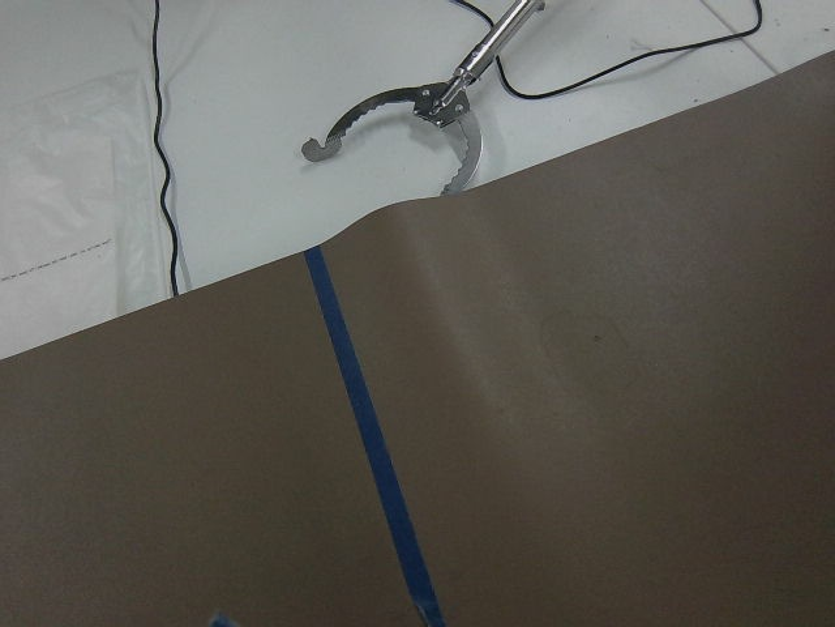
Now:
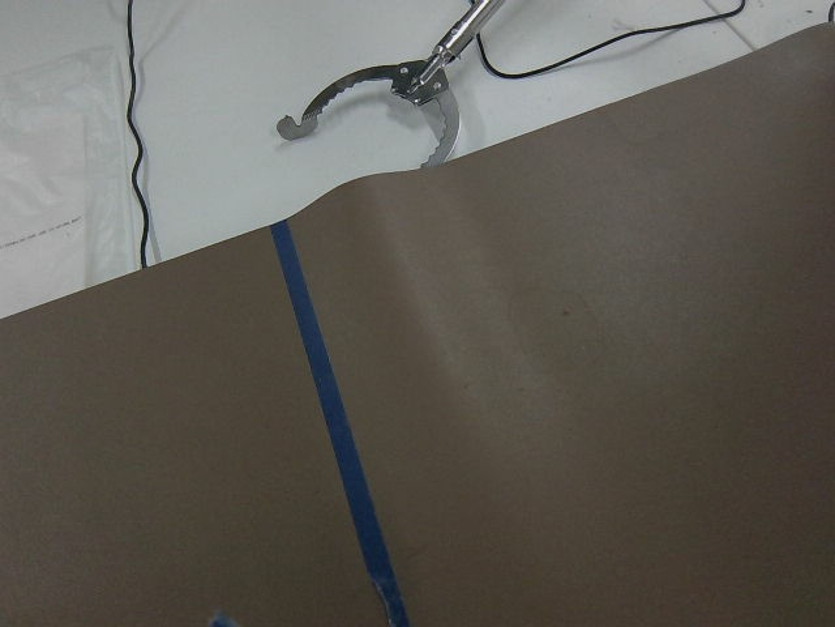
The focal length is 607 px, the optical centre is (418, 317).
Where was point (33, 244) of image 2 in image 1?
[65, 266]
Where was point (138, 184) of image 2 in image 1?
[167, 207]
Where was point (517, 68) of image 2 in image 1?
[537, 89]
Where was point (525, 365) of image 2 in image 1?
[558, 389]
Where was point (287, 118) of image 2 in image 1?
[312, 140]
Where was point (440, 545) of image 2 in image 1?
[480, 568]
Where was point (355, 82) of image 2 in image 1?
[378, 105]
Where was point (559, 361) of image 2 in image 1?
[591, 385]
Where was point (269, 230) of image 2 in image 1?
[303, 256]
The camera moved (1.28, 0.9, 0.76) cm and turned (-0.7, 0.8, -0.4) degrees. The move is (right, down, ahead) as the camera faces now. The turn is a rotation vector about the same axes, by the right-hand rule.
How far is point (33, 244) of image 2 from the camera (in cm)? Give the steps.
Same point in image 1: (65, 266)
Lens distortion: small
Without the rotation = (65, 266) rotated by (0.7, -0.8, 0.4) degrees = (54, 256)
Disparity in x = 54 - 33 = 21 px
Pixels from centre = 54 - 418 = -364 px
Depth = (focal length * move right - pixels from centre * move ahead) / disparity = (607 * 1.28 - (-364) * 0.76) / 21 = (776.96 - (-276.64)) / 21 = 1053.6 / 21 = 50.2 cm
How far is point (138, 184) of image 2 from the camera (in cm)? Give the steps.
Same point in image 1: (167, 207)
Lens distortion: small
Without the rotation = (167, 207) rotated by (0.7, -0.8, 0.4) degrees = (157, 197)
Disparity in x = 157 - 138 = 19 px
Pixels from centre = 157 - 418 = -261 px
Depth = (focal length * move right - pixels from centre * move ahead) / disparity = (607 * 1.28 - (-261) * 0.76) / 19 = (776.96 - (-198.36)) / 19 = 975.32 / 19 = 51.3 cm
